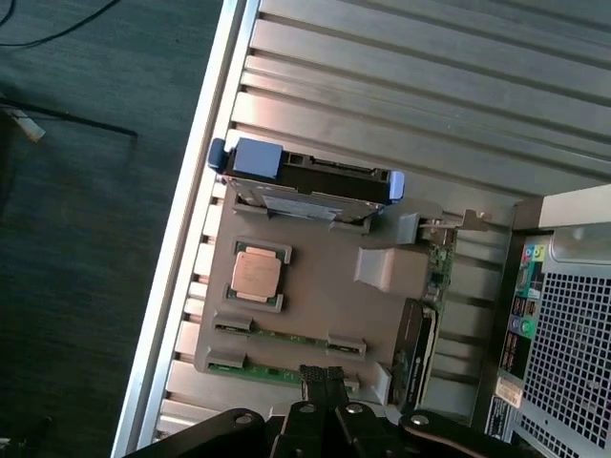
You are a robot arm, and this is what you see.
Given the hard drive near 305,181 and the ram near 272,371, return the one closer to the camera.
the hard drive
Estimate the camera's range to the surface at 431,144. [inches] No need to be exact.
15 inches
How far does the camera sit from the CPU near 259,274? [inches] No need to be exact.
14 inches
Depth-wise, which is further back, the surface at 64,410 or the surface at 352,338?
the surface at 64,410
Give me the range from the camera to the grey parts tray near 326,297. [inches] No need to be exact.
15 inches
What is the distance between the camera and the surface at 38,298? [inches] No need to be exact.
47 inches
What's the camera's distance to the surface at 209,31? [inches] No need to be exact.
49 inches
